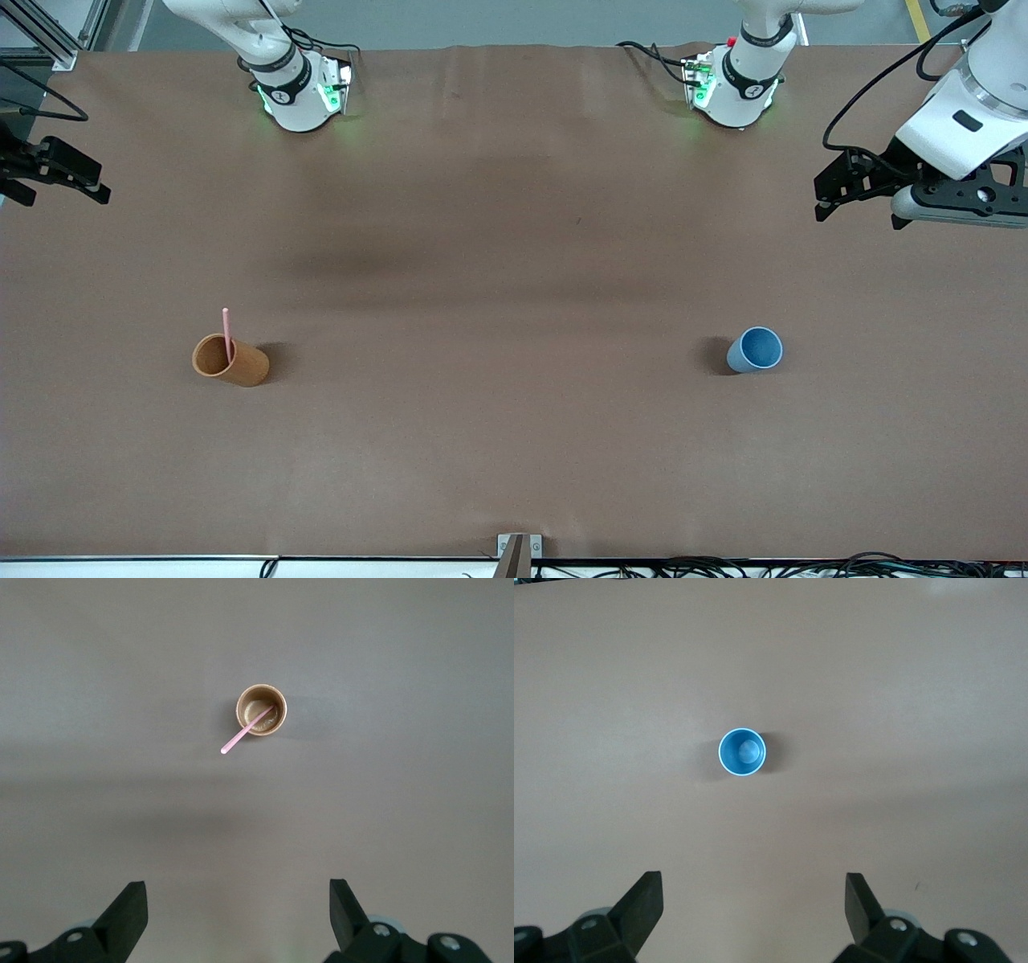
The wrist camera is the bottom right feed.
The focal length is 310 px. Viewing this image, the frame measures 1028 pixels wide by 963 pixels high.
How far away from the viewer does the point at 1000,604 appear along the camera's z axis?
0.590m

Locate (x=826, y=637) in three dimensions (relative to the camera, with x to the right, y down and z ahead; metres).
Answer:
(0.102, -0.261, 0.593)

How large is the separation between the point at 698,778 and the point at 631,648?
0.278 m

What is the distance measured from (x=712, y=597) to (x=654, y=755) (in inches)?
12.67

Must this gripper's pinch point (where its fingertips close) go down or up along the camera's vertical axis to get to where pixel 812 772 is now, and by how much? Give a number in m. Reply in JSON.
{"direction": "up", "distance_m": 0.067}

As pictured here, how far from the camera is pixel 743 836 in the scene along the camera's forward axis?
2.059 ft

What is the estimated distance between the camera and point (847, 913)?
0.149m

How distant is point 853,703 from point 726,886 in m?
0.449

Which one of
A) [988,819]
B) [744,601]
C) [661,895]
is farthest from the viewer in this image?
[988,819]

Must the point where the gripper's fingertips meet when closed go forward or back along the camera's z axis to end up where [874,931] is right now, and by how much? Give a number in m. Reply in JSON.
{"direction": "back", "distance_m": 0.061}

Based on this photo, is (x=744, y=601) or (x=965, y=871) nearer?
(x=744, y=601)

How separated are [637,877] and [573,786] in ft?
0.732

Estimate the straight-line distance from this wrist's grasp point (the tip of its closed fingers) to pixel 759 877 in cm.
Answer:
49.5

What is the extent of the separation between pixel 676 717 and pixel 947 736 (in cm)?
53.3

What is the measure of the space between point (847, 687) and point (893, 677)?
9.1cm

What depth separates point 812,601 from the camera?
0.587m

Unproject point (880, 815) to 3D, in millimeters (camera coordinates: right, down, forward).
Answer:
(215, 83, 625)

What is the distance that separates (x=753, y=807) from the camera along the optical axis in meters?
0.622

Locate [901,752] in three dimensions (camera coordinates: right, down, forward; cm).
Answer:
(25.3, -4.3, 61.3)

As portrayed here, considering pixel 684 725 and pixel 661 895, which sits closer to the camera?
pixel 661 895

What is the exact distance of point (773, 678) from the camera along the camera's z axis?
599 millimetres

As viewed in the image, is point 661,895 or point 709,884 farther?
point 709,884

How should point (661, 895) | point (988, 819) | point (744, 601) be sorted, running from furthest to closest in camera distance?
point (988, 819)
point (744, 601)
point (661, 895)

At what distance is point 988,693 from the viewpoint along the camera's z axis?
60.4cm

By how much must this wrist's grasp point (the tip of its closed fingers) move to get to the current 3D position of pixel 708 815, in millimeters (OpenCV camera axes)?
(-121, 20, 459)

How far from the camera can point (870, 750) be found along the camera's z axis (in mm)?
613

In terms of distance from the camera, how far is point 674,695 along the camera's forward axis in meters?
0.600
